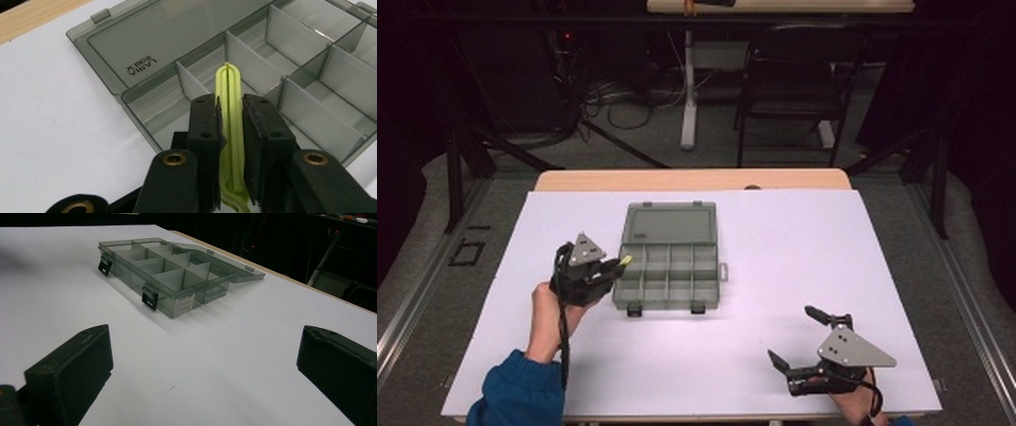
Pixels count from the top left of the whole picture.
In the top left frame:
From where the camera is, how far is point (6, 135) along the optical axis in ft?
0.795

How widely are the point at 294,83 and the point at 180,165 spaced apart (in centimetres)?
15.6

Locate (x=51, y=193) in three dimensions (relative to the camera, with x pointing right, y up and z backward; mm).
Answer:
(-100, -64, -206)

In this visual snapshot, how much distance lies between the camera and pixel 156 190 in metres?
0.062

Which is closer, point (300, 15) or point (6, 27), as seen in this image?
point (300, 15)

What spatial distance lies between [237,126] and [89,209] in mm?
56

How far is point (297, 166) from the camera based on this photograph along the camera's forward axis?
0.069m

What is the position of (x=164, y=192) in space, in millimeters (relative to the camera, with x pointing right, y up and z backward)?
(-5, -19, -62)

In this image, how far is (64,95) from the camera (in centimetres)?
25.9

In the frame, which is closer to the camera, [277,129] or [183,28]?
[277,129]

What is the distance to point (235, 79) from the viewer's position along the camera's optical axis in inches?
4.13

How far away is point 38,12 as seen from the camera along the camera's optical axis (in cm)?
36.4

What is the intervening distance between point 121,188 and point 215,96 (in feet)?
0.422

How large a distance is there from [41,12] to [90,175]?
0.254m

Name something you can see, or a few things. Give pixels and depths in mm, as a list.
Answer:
- thin yellow-green clip (231, 123): 98 mm

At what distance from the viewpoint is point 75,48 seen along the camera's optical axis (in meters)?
0.293

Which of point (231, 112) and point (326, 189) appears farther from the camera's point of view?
point (231, 112)

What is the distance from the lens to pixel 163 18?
29.7cm
